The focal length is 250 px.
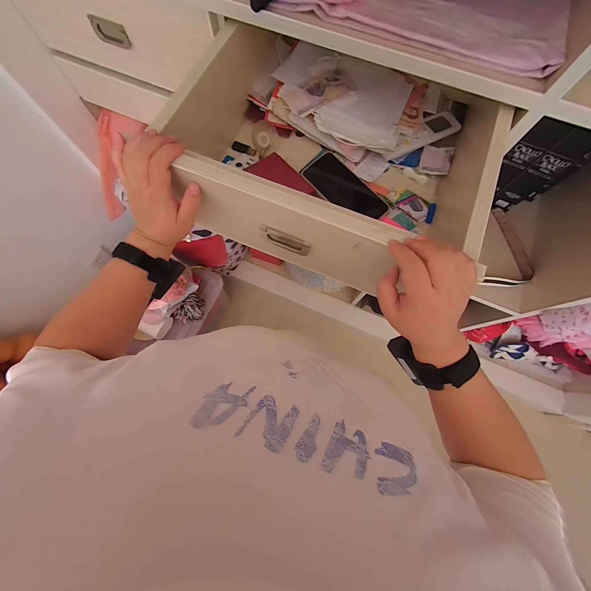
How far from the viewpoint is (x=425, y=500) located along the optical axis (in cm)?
18.7

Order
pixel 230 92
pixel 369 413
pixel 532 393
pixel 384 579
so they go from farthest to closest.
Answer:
pixel 532 393 > pixel 230 92 > pixel 369 413 > pixel 384 579

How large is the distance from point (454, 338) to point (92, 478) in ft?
1.09

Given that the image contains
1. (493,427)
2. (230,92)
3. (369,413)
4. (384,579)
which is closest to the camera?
(384,579)

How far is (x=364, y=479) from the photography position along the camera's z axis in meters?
0.18

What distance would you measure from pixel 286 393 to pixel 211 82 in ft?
1.50

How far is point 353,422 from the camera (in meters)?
0.22

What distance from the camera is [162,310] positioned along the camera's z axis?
0.93 metres

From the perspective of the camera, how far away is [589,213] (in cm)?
68.5

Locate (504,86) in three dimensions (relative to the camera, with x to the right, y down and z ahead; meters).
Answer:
(0.266, -0.267, 0.322)

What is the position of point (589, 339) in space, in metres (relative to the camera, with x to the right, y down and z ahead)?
(0.745, 0.112, 0.641)

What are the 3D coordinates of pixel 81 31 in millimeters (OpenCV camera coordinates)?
(-481, -593, 568)

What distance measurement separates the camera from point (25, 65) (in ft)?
1.89

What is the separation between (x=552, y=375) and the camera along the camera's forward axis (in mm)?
1187

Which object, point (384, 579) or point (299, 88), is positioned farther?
point (299, 88)

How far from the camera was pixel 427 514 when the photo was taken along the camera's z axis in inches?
7.00

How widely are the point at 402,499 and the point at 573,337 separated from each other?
31.96 inches

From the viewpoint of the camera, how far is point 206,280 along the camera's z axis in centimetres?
108.9

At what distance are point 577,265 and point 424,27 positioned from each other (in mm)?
717

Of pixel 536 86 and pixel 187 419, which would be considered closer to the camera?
pixel 187 419

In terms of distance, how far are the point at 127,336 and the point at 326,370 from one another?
0.28 metres

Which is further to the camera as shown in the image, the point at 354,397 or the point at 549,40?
the point at 549,40

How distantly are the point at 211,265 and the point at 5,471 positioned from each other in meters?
1.02
